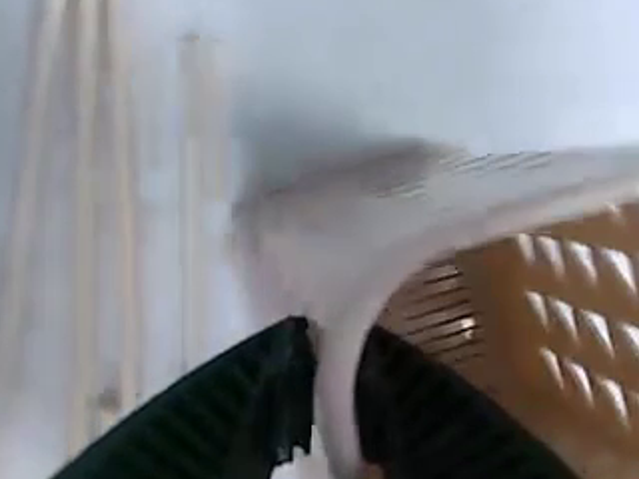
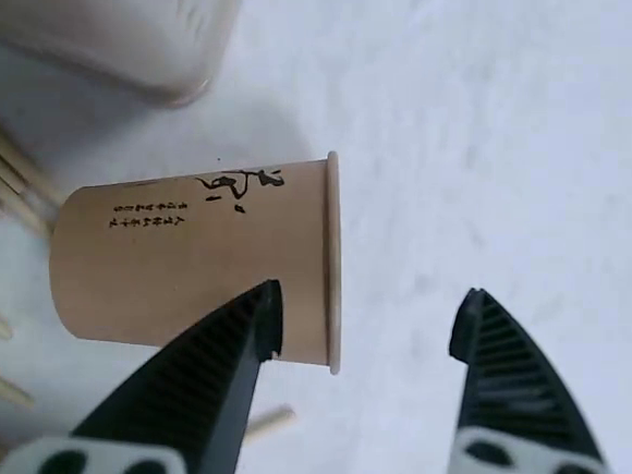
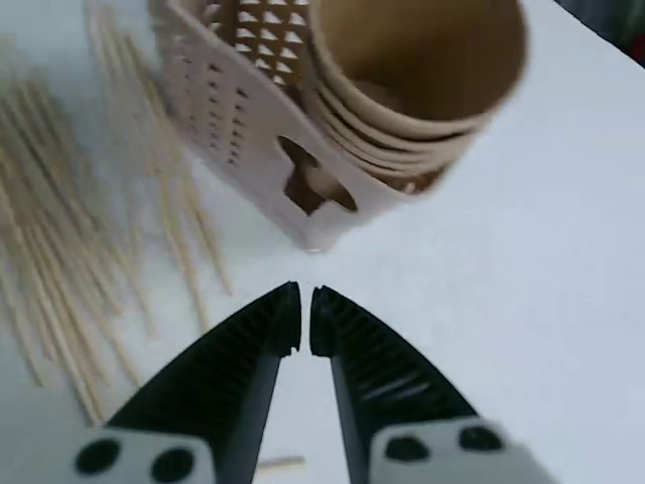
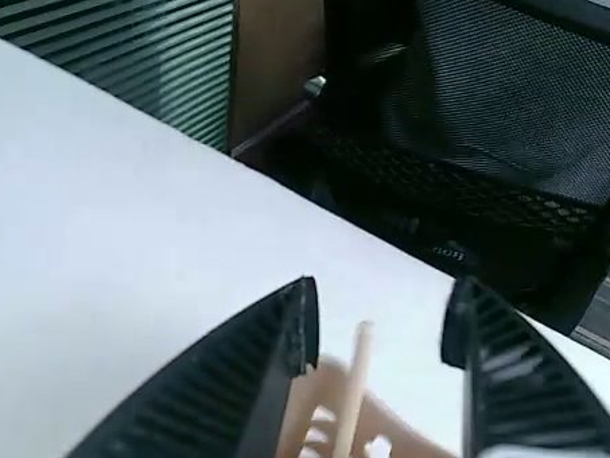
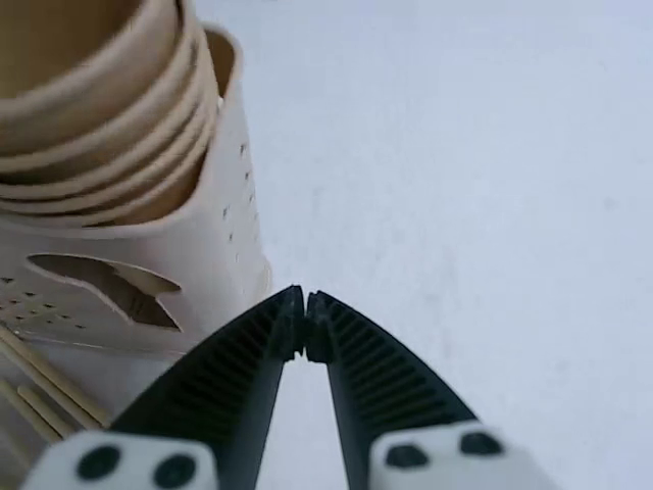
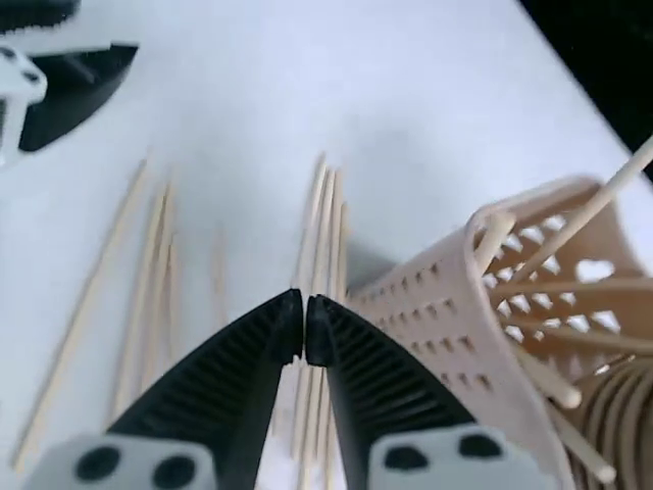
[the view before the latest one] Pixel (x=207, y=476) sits 7.0 centimeters from the camera.
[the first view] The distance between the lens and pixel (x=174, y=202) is 24.9 centimeters.
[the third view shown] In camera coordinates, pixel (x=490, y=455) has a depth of 7.5 centimeters.
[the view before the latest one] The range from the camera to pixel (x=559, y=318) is 28.9 centimeters.
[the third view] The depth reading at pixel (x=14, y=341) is 26.9 centimeters.
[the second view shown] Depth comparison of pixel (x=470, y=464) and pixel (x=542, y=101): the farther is pixel (x=542, y=101).
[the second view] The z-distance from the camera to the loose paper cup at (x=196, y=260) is 14.5 centimeters.
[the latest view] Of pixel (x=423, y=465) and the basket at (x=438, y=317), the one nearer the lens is pixel (x=423, y=465).
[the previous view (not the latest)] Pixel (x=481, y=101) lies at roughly 38.7 centimeters from the camera.
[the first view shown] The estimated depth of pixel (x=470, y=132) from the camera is 25.9 centimeters.
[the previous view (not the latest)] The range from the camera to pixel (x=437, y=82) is 39.7 centimeters.
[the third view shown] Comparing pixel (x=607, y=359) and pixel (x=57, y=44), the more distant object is pixel (x=607, y=359).
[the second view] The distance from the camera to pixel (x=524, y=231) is 21.3 centimeters.
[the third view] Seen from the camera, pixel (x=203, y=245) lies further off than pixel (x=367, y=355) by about 20.1 centimeters.
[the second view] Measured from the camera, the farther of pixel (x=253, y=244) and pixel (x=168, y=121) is pixel (x=168, y=121).
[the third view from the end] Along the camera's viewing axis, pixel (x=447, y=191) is 80.1 centimeters out.
